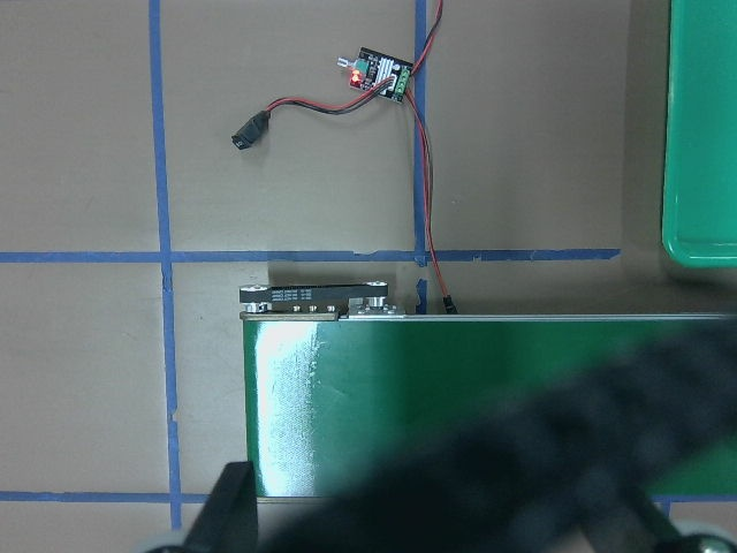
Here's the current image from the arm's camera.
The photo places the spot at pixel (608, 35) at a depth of 48.0 centimeters.
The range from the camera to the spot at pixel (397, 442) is 44.5 centimeters.
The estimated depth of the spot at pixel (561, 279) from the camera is 50.2 centimeters.
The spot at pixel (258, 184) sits 49.7 centimeters from the camera.
